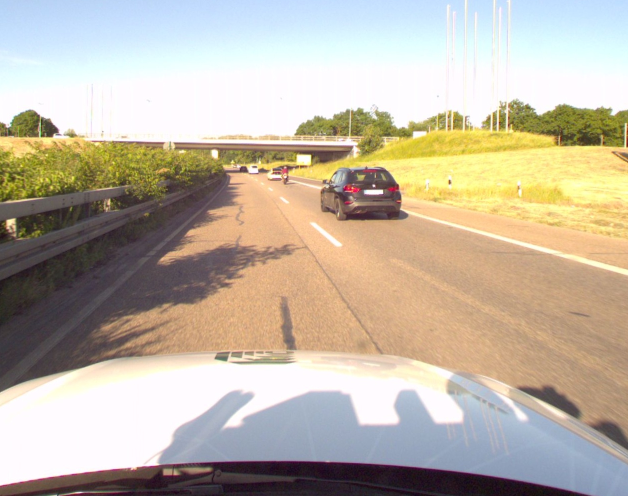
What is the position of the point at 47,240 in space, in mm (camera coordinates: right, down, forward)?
(-3249, -74, 5572)

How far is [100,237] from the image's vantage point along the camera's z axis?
797 cm

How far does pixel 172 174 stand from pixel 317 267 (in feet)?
33.3

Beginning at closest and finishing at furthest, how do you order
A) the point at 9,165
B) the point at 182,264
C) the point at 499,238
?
the point at 9,165
the point at 182,264
the point at 499,238

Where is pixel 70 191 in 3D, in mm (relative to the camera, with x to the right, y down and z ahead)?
(-3776, -837, 7021)

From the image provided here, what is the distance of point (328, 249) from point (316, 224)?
3831 millimetres

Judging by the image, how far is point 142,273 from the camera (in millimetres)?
7050

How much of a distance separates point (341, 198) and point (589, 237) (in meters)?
5.57

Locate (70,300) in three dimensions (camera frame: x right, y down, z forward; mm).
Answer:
(-2923, 620, 5623)

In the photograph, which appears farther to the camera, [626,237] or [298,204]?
[298,204]

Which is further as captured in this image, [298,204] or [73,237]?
[298,204]

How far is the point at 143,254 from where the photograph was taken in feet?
28.1

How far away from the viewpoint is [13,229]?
17.9 feet

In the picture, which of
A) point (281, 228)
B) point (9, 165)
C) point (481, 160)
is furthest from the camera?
point (481, 160)

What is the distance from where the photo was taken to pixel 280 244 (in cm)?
963

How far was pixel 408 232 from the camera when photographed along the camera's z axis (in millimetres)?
11480

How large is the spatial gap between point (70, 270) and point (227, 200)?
16.8 meters

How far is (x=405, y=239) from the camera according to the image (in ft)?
35.0

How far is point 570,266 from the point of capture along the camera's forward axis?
7992 mm

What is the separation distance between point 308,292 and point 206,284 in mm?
1337

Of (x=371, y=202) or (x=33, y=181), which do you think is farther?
(x=371, y=202)

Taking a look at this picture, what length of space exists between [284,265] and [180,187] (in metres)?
9.85

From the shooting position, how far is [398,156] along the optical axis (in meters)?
67.3
